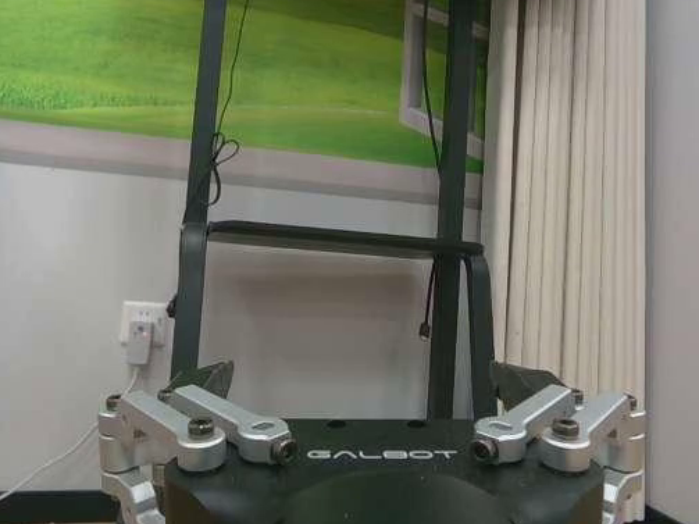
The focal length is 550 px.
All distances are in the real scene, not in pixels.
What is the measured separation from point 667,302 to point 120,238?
3.767 feet

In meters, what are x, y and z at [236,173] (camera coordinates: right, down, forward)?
(-0.235, -0.186, 1.125)

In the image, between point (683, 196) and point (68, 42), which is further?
point (683, 196)

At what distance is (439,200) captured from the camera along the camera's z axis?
1.15 meters

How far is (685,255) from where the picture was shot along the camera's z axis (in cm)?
114.2

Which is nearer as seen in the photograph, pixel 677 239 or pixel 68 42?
pixel 68 42

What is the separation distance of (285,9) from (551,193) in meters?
0.69

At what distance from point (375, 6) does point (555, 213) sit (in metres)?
0.60

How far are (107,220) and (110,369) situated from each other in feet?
0.96

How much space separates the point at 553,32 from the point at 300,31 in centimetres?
54.7

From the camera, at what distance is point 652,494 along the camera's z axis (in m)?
1.18

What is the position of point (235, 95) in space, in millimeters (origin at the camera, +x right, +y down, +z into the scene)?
(-239, -350, 1125)

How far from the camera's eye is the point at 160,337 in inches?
42.39

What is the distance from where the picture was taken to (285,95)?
3.777 feet

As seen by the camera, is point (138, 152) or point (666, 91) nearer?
point (138, 152)

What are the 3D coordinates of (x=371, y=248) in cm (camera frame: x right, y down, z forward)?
(3.8, -2.5, 95.5)

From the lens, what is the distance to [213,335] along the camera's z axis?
3.631ft

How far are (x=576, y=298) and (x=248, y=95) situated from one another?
81.3 centimetres

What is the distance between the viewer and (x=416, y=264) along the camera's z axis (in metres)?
1.22

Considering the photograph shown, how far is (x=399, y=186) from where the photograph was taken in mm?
1212

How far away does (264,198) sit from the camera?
3.737 ft
